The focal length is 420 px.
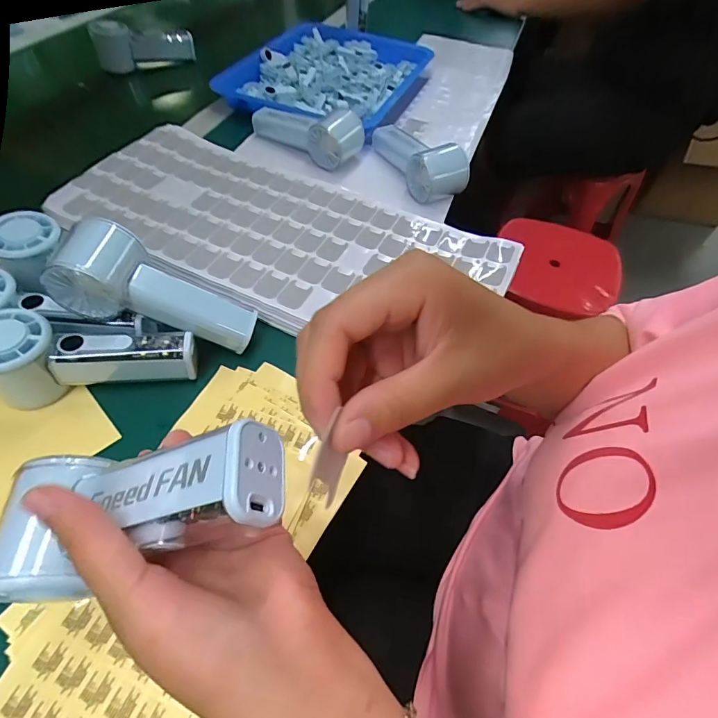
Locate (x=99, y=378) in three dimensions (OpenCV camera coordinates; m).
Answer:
(-0.205, 0.015, 0.334)

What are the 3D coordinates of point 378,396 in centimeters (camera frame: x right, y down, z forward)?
(0.7, 1.4, 15.7)

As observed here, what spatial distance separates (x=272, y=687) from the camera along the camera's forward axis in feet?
0.470

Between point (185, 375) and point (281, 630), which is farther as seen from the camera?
point (185, 375)

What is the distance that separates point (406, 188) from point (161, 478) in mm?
470

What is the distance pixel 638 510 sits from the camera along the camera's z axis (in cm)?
19.1

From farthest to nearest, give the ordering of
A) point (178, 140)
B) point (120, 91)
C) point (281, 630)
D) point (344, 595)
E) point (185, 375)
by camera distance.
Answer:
point (120, 91) → point (178, 140) → point (344, 595) → point (185, 375) → point (281, 630)

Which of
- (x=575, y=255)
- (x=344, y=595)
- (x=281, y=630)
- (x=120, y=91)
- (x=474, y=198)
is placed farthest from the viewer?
(x=474, y=198)

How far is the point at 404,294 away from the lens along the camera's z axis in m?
0.157

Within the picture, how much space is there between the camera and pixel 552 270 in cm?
88.9

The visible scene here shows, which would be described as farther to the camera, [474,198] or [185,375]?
[474,198]

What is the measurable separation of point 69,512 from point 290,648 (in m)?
0.097

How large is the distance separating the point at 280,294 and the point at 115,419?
172 millimetres

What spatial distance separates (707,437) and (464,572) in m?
0.233

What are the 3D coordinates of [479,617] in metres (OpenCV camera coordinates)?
(0.090, 0.194, 0.316)

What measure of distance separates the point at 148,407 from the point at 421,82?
69.8 centimetres

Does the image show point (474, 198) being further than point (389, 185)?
Yes

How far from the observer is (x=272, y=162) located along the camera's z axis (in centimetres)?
58.2

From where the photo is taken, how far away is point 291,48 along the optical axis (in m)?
0.748

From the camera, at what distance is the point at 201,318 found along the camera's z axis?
0.346 metres

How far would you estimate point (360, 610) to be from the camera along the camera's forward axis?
1.329ft

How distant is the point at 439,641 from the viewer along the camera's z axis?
0.347 metres

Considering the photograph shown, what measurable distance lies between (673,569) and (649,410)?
0.236 ft
